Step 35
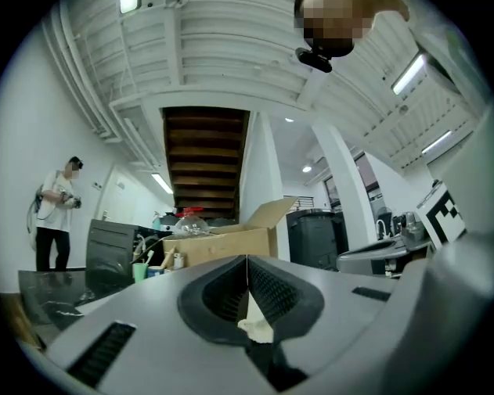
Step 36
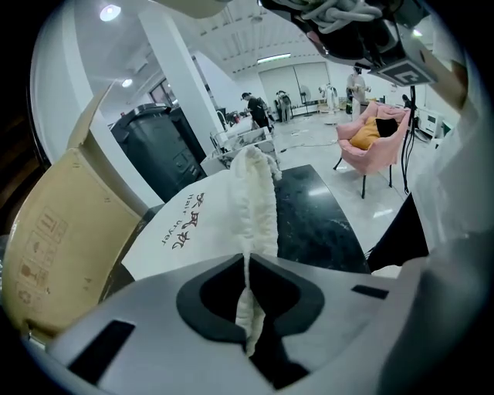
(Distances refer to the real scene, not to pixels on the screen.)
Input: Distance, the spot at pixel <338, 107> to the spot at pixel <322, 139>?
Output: approx 3.37 metres
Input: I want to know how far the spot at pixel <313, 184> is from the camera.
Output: 0.17 metres from the camera.
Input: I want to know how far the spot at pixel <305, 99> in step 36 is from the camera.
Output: 3.68 metres or so.
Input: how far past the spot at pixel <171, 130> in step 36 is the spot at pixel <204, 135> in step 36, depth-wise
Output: Roughly 0.27 metres farther from the camera.
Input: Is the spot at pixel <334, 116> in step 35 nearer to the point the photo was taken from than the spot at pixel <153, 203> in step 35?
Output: Yes
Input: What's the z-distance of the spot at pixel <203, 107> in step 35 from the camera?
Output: Approximately 1.49 metres.
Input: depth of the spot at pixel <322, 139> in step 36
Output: Roughly 2.04 metres.
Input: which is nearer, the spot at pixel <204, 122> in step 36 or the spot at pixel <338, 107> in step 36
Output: I'd say the spot at pixel <204, 122> in step 36.
